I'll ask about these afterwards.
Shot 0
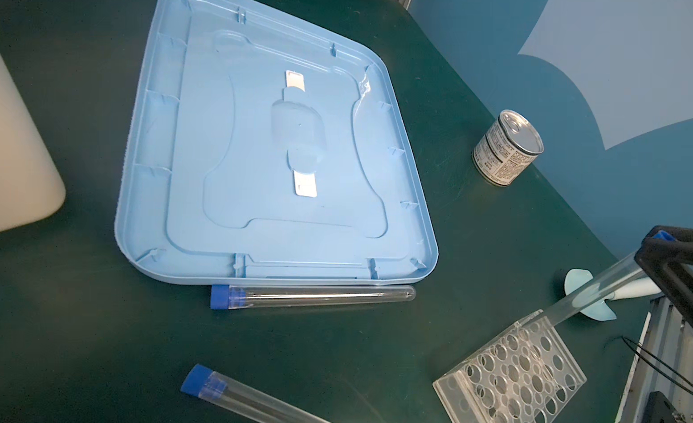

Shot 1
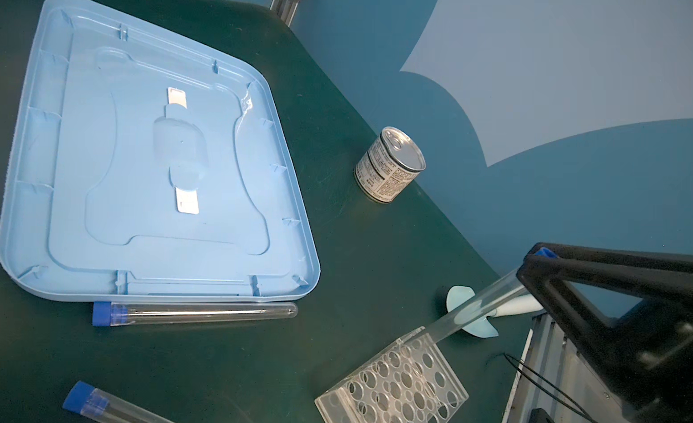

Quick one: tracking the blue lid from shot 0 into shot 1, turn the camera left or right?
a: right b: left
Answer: b
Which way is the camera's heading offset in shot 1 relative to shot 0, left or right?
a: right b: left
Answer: a
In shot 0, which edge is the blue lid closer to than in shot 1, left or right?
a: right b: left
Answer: a
